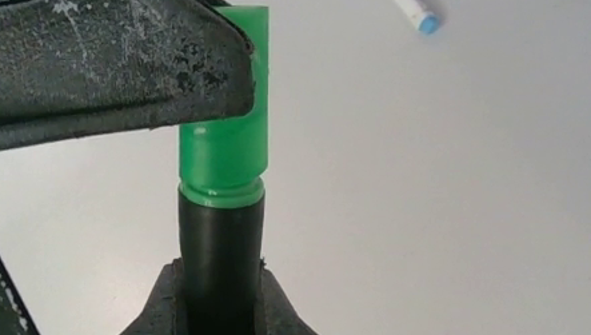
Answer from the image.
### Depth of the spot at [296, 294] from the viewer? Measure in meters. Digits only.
0.37

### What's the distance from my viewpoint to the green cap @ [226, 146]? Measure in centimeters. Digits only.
10

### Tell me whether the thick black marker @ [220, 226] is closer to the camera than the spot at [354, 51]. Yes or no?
yes

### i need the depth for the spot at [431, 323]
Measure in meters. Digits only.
0.35

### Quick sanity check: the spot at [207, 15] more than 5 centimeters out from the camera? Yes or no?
yes

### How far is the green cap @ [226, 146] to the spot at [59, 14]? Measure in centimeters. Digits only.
3

